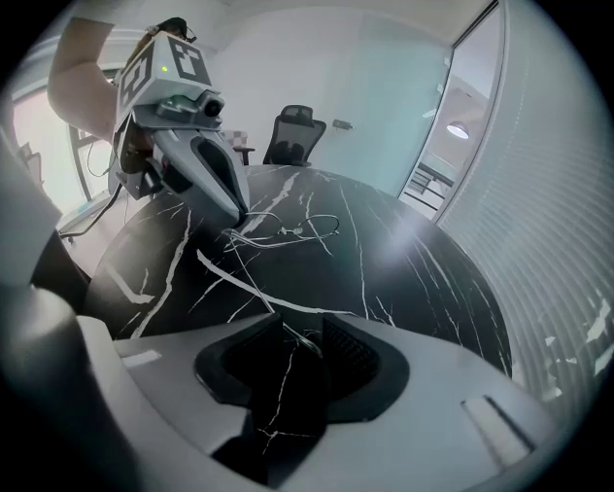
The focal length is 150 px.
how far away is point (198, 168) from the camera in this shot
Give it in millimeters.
About 94 millimeters.
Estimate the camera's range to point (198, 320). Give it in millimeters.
96 millimeters or so.
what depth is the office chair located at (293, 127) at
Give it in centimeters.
The camera is 115.2 centimeters from the office chair located at (293, 127).
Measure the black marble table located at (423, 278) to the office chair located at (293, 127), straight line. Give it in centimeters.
About 153.8 centimeters, straight-line.
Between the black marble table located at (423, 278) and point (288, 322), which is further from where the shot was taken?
The more distant is the black marble table located at (423, 278).
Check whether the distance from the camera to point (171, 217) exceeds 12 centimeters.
yes
